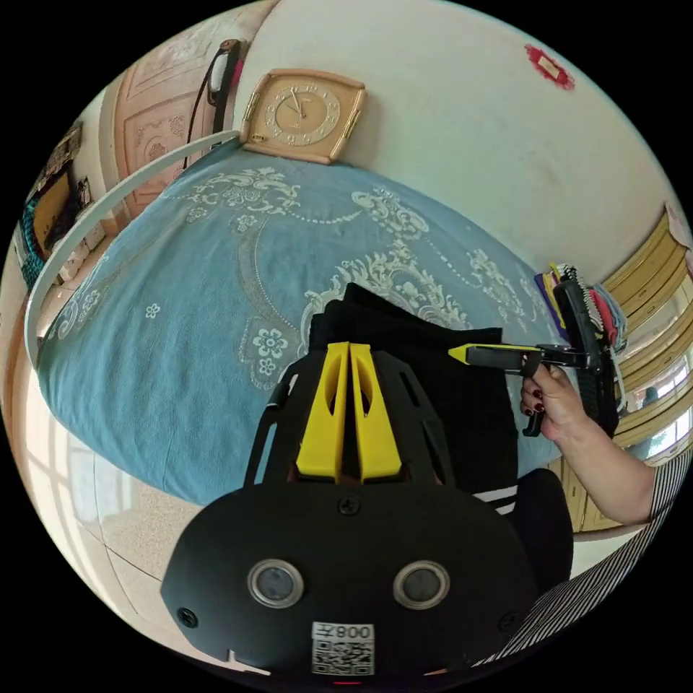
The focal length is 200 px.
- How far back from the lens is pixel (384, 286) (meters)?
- Approximately 0.296 meters.
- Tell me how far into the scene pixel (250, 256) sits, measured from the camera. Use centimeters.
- The depth is 24.2 centimeters.
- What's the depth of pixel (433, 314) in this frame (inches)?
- It's roughly 12.1 inches from the lens.
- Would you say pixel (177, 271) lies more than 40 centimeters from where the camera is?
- Nope
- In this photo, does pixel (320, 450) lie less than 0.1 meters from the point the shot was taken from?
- Yep
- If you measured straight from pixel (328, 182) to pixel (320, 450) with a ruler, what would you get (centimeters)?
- Close to 58.2 centimeters.
